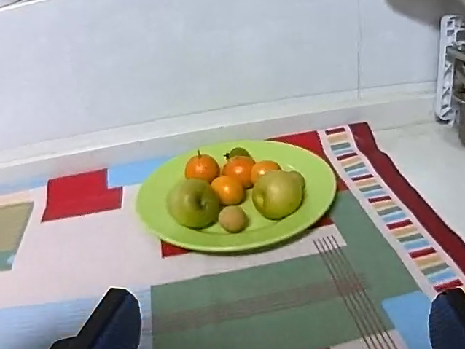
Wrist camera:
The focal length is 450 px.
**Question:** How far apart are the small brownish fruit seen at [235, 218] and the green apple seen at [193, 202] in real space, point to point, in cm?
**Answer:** 4.4 centimetres

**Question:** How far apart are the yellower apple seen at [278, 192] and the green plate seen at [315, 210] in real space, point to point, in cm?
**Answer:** 4.2 centimetres

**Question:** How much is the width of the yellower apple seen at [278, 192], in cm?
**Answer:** 5.2 centimetres

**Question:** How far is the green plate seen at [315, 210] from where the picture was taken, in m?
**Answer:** 0.449 metres

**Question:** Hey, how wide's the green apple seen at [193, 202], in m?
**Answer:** 0.050 metres

